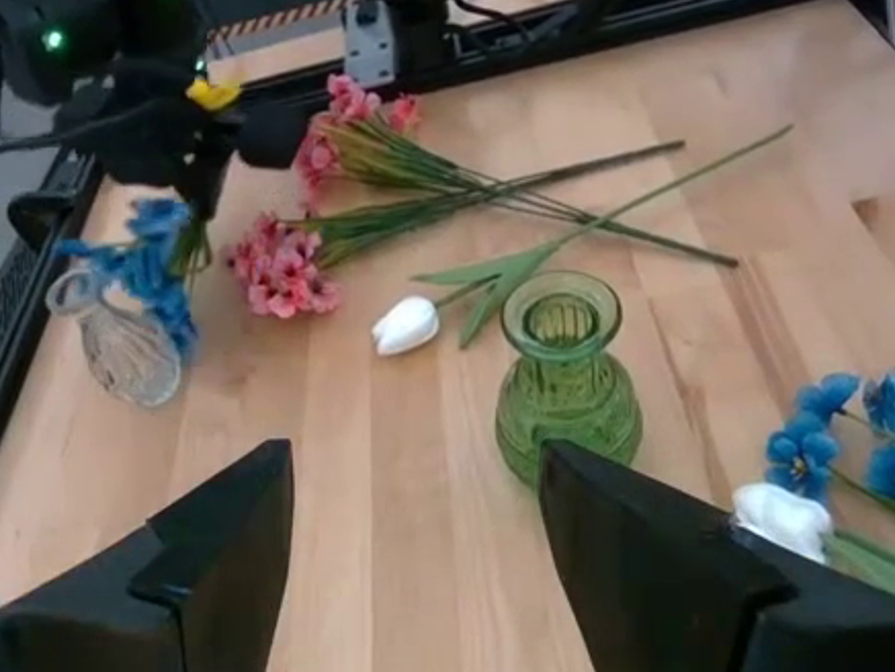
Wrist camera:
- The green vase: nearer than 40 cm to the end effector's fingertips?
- yes
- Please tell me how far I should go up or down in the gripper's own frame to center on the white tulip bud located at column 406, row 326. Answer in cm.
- down 7.4 cm
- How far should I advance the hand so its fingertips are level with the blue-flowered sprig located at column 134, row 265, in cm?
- approximately 34.4 cm
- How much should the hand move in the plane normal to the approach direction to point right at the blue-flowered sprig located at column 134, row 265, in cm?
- left 16.3 cm / down 3.4 cm
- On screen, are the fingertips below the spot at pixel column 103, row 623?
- no
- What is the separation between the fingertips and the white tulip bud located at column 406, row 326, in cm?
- approximately 34.4 cm
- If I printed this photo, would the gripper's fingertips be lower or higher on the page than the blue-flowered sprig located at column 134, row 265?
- lower
